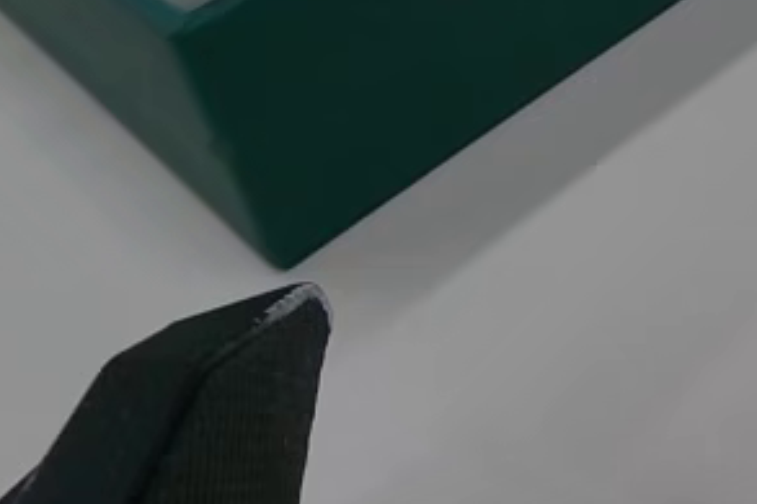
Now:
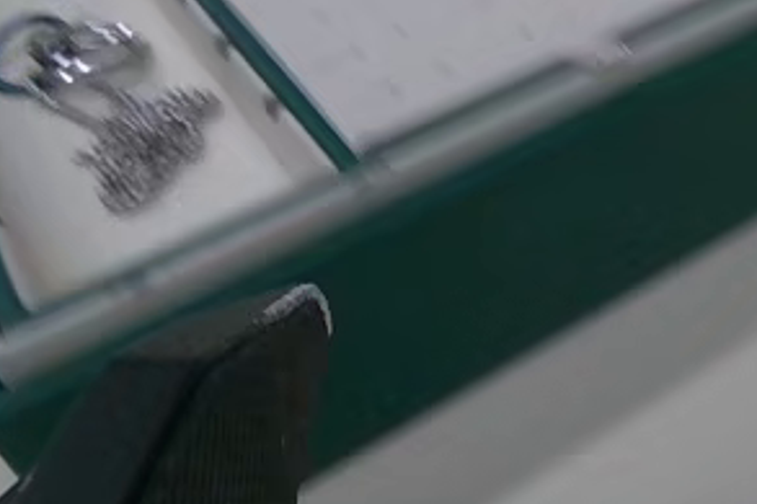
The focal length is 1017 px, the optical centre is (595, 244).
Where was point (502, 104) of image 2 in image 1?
out of view
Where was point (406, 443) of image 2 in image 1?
[511, 131]
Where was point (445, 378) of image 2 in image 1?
[538, 67]
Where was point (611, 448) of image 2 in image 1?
[699, 107]
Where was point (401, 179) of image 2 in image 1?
out of view
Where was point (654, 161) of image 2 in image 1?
out of view
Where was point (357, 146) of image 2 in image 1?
out of view
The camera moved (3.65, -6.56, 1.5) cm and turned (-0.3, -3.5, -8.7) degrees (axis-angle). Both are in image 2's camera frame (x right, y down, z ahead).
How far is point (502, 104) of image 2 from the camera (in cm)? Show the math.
Match in image 1: out of view, so can't triangulate
Estimated depth ≈ 17.5 cm
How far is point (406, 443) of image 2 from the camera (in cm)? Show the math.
Match in image 1: (511, 131)
Lens distortion: small
Corrected for the turn = (511, 131) rotated by (0.3, 3.5, 8.7) degrees = (591, 119)
Shift in y = 119 - 443 = -324 px
Pixels from centre = 119 - 244 = -125 px
Depth = (focal length · move down - pixels from centre · move ahead) / shift = (1017 · (-6.56) - (-125) · 1.5) / (-324) = (-6671.52 - (-187.5)) / (-324) = -6484.02 / (-324) = 20.0 cm
